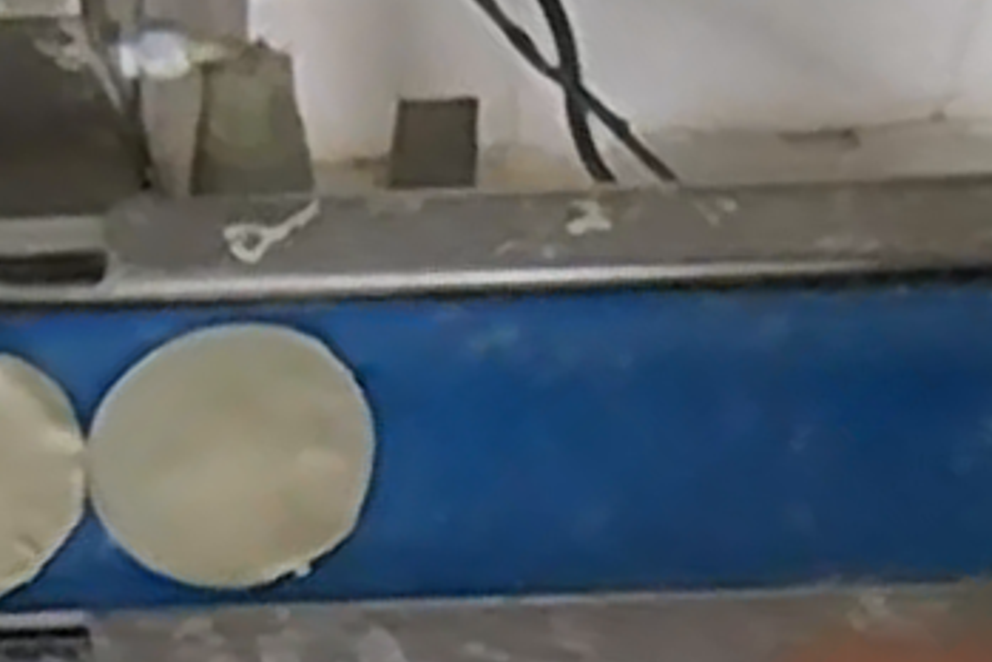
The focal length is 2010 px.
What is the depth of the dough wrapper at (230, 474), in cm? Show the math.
Edge pixels: (86, 458), (376, 458)
Real size ≈ 9.0 cm
Size in the image = 376 - 86 = 290 px
Depth = focal length * real size / size in the image = 2010 * 9.0 / 290 = 62.4 cm
